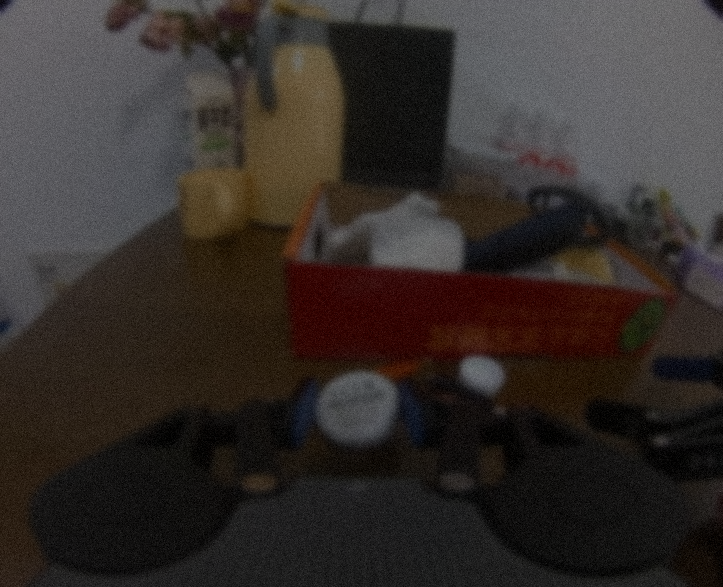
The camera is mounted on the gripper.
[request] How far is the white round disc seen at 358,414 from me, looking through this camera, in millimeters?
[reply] 138 mm
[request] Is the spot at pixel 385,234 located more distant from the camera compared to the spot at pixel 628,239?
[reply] No
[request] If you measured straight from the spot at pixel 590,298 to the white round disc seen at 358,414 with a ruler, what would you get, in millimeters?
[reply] 176 mm
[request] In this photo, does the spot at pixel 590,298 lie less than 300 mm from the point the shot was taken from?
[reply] Yes
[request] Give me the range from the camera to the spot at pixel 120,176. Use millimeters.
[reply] 626 mm
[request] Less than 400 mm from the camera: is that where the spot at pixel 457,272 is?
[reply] Yes
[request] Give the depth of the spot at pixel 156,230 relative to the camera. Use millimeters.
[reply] 420 mm
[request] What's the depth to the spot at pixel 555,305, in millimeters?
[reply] 196 mm
